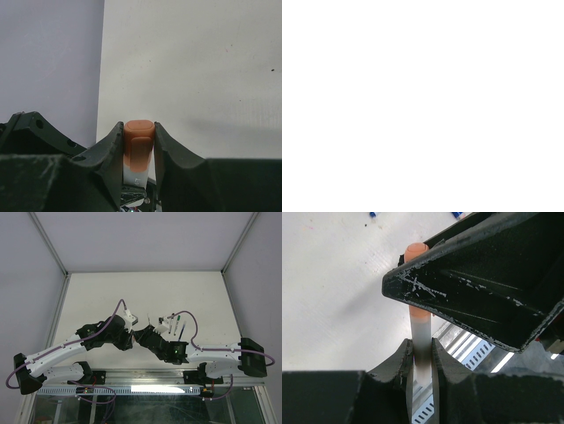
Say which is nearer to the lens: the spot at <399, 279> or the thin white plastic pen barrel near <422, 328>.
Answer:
the spot at <399, 279>
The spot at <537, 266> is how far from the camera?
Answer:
roughly 6.7 cm
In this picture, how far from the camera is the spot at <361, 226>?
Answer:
roughly 25.2 cm
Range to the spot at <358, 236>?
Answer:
roughly 25.4 cm
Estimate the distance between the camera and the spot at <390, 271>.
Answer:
roughly 9.1 cm
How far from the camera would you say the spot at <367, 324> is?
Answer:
roughly 28.2 cm
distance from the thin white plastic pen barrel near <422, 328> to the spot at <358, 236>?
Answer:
roughly 21.2 cm
